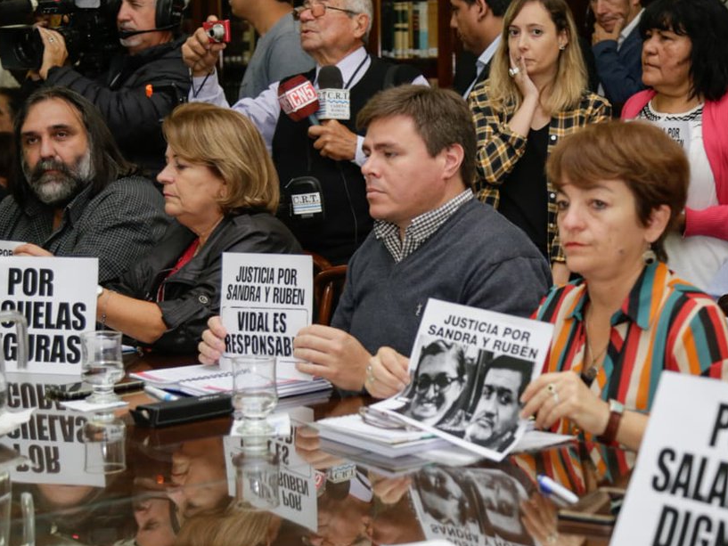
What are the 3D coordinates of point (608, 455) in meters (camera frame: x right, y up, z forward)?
(0.38, -0.28, 1.87)

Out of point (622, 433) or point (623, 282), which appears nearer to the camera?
point (622, 433)

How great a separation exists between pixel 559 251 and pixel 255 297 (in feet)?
4.24

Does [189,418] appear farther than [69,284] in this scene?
No

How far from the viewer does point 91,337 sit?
7.69ft

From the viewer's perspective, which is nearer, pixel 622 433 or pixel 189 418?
pixel 622 433

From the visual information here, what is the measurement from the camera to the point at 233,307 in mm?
2623

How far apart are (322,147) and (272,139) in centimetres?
39

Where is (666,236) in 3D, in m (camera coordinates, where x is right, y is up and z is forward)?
(0.57, 0.07, 2.25)

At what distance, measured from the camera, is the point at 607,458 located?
6.08 feet

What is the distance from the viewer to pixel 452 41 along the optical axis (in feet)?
17.5

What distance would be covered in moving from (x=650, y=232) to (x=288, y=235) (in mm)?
1279

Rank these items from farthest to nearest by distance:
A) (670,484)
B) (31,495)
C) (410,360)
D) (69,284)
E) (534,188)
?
(534,188)
(69,284)
(410,360)
(31,495)
(670,484)

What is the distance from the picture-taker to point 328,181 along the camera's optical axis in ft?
13.1

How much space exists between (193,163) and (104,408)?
1028mm

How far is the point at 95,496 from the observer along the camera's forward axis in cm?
174

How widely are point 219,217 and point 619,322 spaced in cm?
141

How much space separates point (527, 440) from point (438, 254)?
77cm

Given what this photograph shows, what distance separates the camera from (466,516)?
5.19 feet

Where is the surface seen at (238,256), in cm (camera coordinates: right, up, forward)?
(-27, 3, 260)

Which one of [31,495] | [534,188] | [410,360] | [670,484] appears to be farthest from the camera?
[534,188]

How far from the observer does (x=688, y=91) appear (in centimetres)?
360

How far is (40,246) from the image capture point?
3.65 metres
